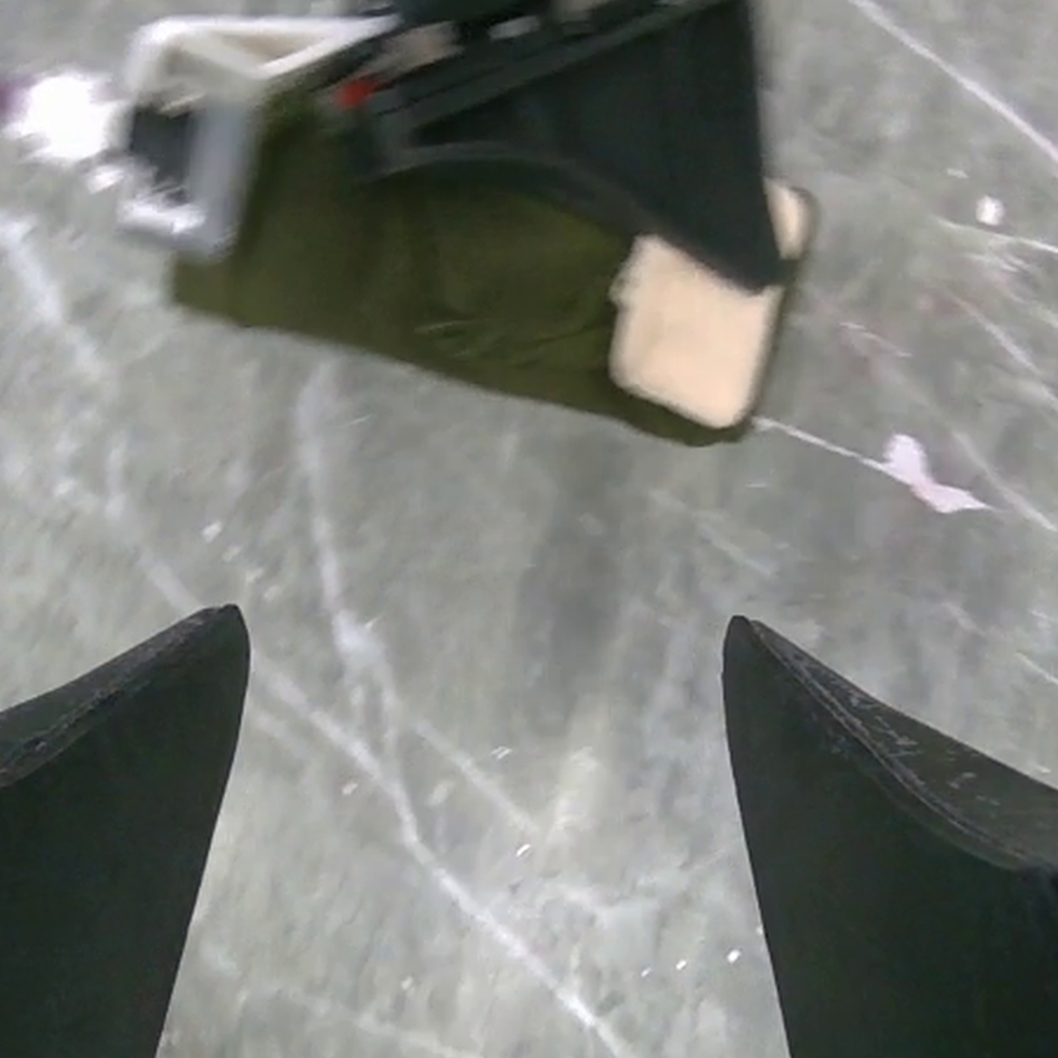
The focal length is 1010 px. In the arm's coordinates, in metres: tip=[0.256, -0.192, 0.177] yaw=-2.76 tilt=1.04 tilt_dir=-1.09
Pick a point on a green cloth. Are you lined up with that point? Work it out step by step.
Green cloth: pixel (434, 272)
Where the gripper would land if it went straight down: (599, 653)
Gap right in the picture: about -0.047 m
Gap up in the picture: about 0.113 m
Picture right, in the arm's axes = (cos(yaw), sin(yaw)) = (cos(-2.76), sin(-2.76)) = (-0.928, -0.372)
Picture up, in the arm's axes = (-sin(yaw), cos(yaw)) = (0.372, -0.928)
Move = gap right * picture right + gap up * picture up = -0.047 * (-0.928, -0.372) + 0.113 * (0.372, -0.928) = (0.086, -0.087) m
Goal = tip + move = (0.256, -0.192) + (0.086, -0.087) = (0.342, -0.279) m
Length of the move = sqrt(0.086^2 + (-0.087)^2) = 0.122 m
Lined up (within 0.02 m)? 0.122 >= 0.02, so no
